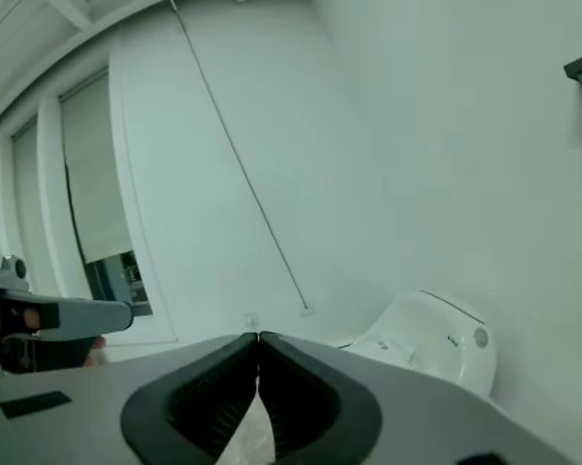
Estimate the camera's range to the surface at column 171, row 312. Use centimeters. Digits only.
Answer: 119.2
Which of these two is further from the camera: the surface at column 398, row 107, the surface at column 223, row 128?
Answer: surface at column 223, row 128
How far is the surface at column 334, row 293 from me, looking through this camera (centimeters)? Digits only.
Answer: 124.4
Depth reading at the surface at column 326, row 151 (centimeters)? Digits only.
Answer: 119.9
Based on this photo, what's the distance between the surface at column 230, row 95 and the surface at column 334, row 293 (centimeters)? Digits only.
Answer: 137.9
